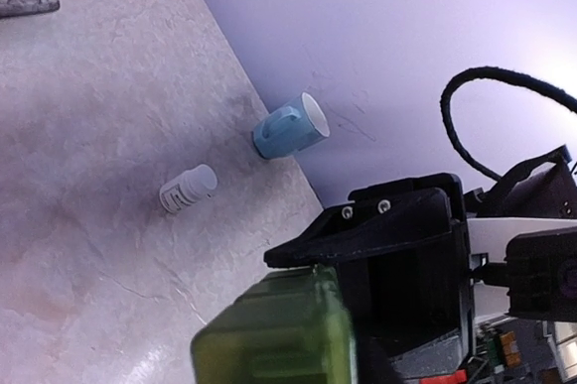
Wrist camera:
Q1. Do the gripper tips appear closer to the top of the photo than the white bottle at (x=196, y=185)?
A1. No.

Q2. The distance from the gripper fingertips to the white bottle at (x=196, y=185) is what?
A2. The white bottle at (x=196, y=185) is 264 mm away.

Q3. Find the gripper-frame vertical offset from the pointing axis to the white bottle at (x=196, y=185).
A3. It's 66 mm down in the gripper's frame.

